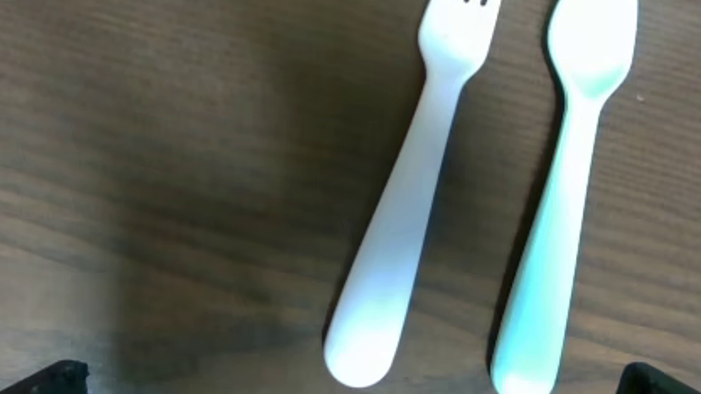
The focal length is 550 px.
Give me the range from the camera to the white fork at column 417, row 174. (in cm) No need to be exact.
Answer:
18
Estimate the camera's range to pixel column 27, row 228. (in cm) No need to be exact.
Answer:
16
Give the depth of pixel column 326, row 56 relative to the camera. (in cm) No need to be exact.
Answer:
19
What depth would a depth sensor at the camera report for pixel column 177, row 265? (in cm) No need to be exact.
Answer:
17
